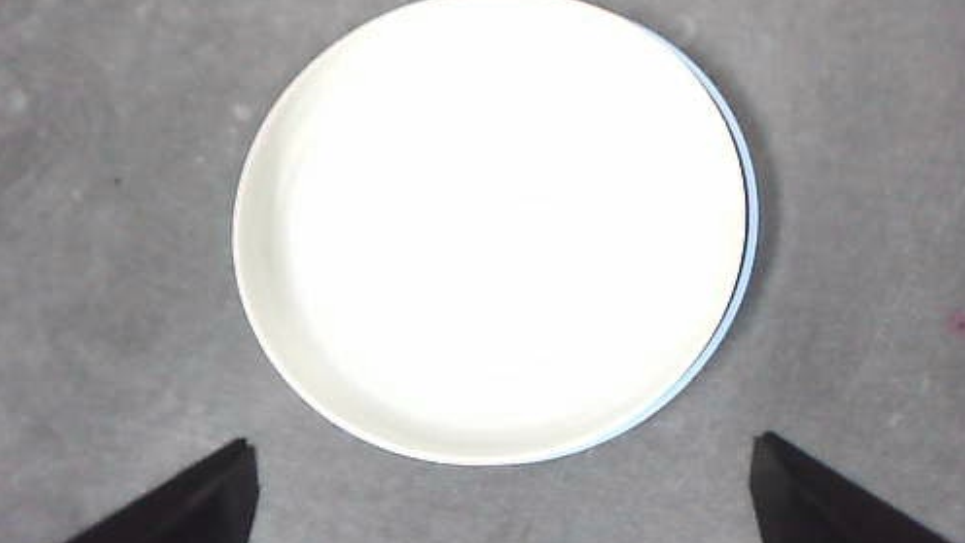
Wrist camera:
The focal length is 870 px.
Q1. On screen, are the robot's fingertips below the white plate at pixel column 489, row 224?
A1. Yep

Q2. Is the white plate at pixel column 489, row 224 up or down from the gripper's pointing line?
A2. down

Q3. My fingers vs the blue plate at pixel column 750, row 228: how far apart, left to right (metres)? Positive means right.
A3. 0.094

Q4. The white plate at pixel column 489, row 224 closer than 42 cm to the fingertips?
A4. Yep

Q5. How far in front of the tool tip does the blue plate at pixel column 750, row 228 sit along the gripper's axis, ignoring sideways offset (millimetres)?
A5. 214

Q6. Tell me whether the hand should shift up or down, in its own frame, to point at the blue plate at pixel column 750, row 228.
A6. down

